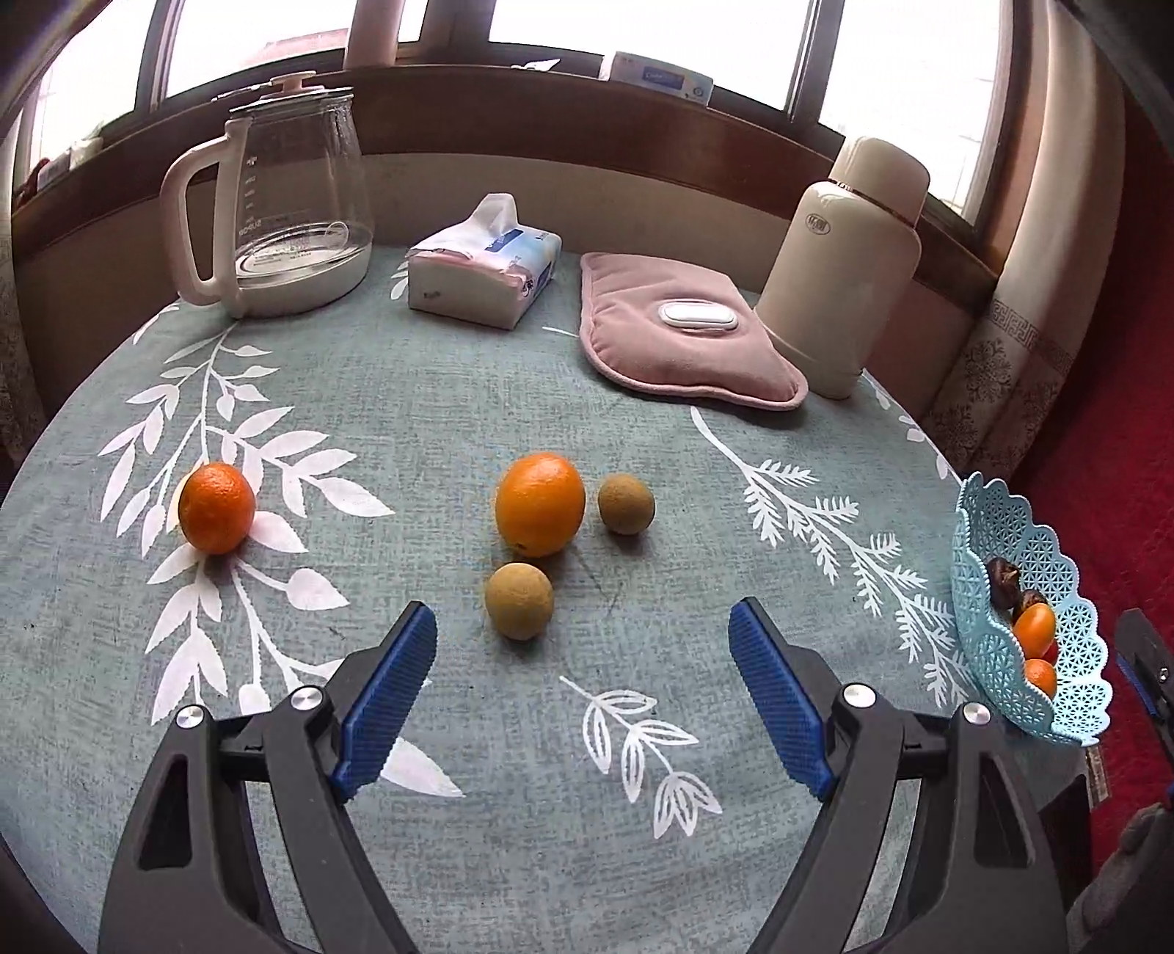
- Provide the 3D position vector of the tissue pack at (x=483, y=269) in the camera's frame, axes x right, y down, z forward, in centimetres.
= (-7.1, -15.3, 29.1)
- Give the 3D coordinates of the tangerine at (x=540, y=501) relative to the camera origin, in centimetres, with the axis convention x right, y down, z forward.
= (-1.6, 0.6, 17.4)
